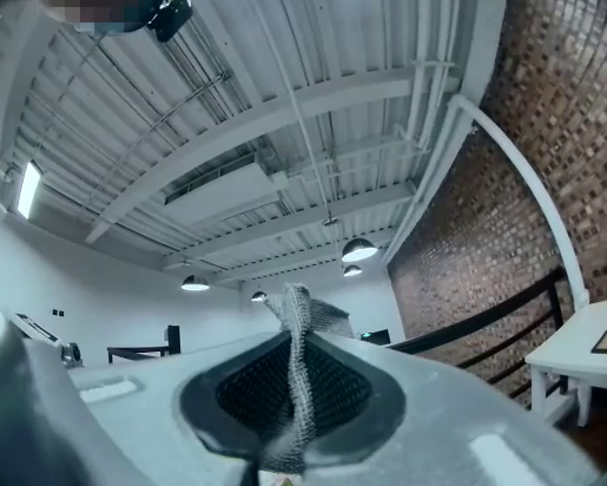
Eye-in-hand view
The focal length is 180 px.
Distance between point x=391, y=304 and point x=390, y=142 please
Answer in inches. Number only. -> 199.9
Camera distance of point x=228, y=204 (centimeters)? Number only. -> 208.5
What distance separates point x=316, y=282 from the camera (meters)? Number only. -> 5.974
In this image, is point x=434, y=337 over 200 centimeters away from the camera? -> No
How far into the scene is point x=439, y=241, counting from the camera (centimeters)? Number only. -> 238.8
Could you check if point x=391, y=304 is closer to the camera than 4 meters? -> No
